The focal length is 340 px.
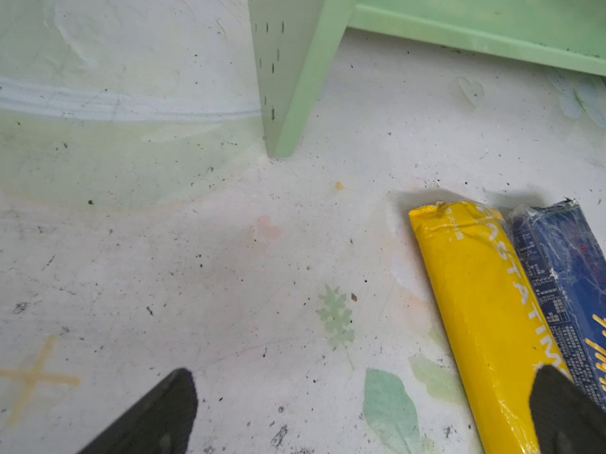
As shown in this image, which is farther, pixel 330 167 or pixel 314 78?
pixel 330 167

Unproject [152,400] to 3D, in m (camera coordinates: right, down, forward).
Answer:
(-0.032, 0.036, 0.089)

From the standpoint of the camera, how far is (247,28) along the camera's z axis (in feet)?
0.888

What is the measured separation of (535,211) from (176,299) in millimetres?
255

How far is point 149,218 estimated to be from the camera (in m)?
0.210

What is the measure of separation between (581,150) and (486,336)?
0.946 ft

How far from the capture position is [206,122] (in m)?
0.237

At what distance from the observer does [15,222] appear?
195mm

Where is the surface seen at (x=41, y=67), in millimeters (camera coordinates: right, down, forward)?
(-146, -87, 222)

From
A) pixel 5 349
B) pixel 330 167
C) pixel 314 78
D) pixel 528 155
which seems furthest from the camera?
pixel 528 155

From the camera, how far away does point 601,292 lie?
0.226 m

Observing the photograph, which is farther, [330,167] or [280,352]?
[330,167]

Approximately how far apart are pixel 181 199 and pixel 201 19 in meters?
0.136

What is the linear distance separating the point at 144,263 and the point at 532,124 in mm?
377

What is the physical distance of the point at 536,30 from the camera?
0.160 metres

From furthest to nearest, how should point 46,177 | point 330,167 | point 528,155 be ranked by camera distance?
point 528,155 → point 330,167 → point 46,177

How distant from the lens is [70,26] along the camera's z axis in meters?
0.234

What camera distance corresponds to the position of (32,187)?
0.663 ft

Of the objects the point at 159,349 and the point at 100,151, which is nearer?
the point at 159,349

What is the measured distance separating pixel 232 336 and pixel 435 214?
14.6 cm

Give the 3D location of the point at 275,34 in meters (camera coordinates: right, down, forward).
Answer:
(-0.015, -0.104, 0.197)

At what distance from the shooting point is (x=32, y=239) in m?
0.195

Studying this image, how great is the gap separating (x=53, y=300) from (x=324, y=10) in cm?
17.4
